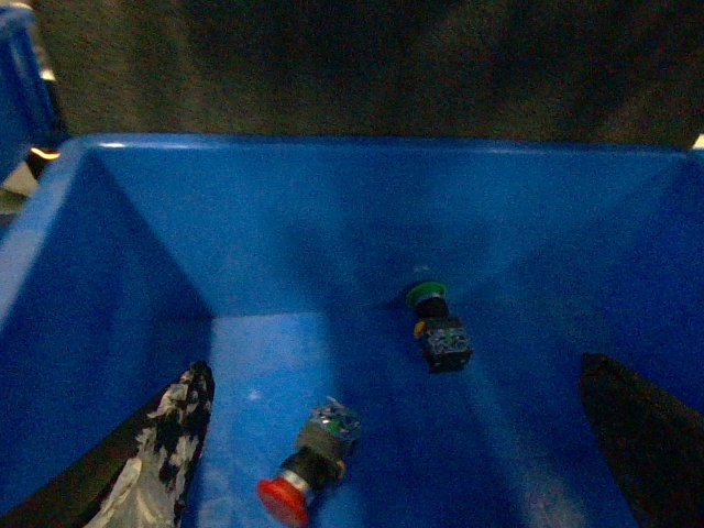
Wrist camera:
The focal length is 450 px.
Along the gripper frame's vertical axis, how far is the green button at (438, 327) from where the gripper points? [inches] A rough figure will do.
Down 6 inches

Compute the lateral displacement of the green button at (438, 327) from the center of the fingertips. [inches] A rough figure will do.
Right 2 inches

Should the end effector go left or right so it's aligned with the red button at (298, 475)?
Left

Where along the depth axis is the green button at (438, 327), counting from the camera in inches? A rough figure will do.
14 inches

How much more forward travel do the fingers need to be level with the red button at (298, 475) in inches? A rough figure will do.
4 inches

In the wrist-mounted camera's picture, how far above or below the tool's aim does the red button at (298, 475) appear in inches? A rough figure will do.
Down 7 inches

